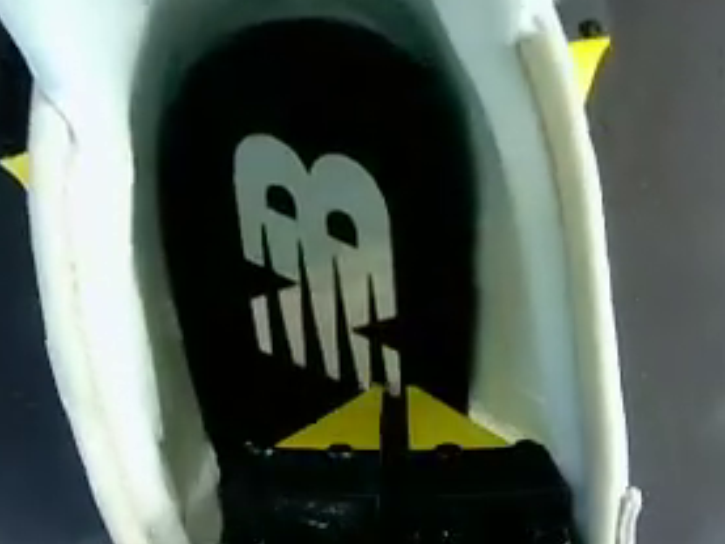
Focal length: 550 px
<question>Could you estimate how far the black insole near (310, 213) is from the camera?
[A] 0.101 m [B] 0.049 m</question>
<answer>A</answer>
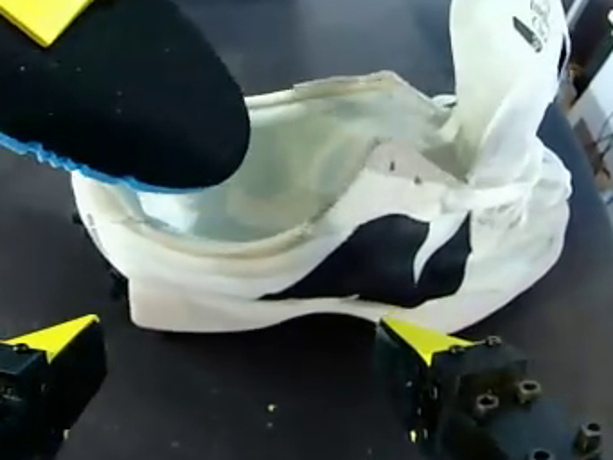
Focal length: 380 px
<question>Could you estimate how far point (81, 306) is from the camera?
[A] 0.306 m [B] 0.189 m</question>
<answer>B</answer>
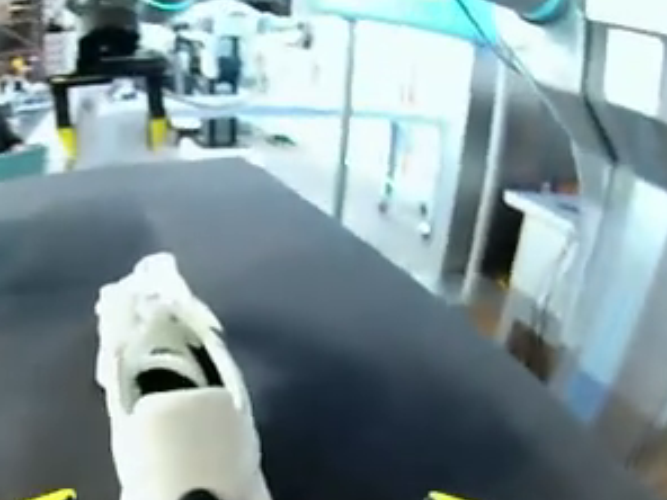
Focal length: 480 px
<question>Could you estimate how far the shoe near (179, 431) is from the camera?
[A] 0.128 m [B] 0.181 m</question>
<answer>B</answer>
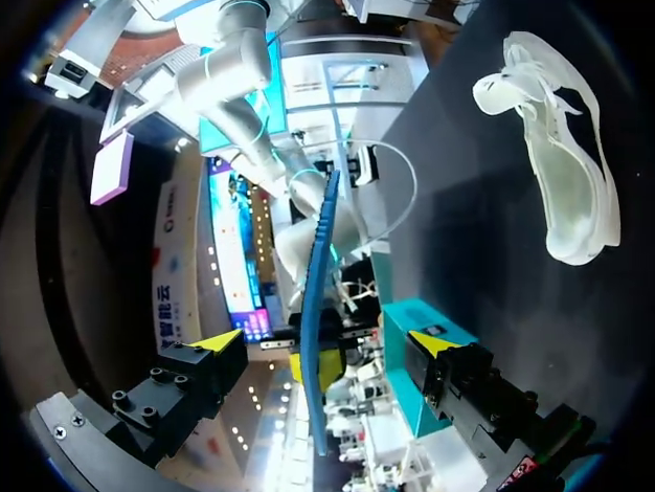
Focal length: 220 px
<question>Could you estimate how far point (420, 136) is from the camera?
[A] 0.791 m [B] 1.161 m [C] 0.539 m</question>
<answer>C</answer>
